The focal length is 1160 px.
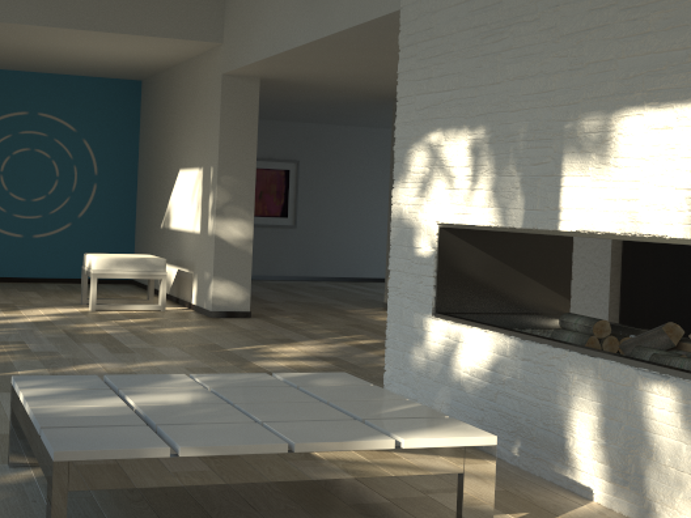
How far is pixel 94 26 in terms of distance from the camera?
8.85m

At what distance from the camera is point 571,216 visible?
4.01 metres

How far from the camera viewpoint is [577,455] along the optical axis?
3946mm

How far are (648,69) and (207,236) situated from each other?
20.6 ft

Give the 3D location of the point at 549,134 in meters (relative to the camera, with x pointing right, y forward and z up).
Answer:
(0.73, 4.15, 0.45)

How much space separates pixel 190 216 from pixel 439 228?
5.38 metres

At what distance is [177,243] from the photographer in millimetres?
10553

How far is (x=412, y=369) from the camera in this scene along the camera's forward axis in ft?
17.1

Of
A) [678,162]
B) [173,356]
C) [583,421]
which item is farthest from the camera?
[173,356]

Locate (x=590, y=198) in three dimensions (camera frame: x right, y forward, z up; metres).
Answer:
(0.82, 3.89, 0.21)

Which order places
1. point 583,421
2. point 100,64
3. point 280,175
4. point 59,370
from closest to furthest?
point 583,421 → point 59,370 → point 100,64 → point 280,175

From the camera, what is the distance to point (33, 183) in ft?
39.7

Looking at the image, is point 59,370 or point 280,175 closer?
point 59,370

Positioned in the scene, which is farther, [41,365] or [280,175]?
[280,175]

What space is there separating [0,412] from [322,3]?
3279mm

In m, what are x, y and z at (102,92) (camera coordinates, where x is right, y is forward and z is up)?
(-2.58, 12.29, 1.78)

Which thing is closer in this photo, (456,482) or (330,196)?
(456,482)

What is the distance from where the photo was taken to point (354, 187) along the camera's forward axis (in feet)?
47.6

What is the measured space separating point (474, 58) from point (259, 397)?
179 centimetres

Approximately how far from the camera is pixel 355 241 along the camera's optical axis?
1457cm

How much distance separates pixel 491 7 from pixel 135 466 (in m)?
2.53

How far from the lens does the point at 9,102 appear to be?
1196cm

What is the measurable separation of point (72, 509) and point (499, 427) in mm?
1704
